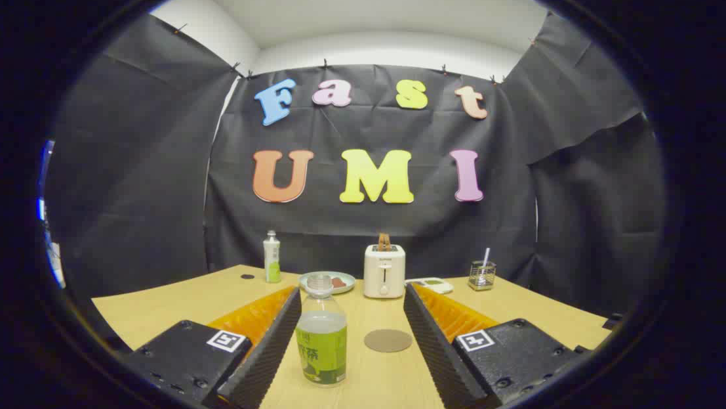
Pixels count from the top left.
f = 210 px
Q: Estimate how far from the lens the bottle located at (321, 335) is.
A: approximately 18.1 cm
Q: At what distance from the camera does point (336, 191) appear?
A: approximately 98.6 cm
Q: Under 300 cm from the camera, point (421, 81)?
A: yes
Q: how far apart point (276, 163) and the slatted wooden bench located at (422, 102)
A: I can't tell, because I don't see any slatted wooden bench.
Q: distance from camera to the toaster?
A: approximately 59.4 cm
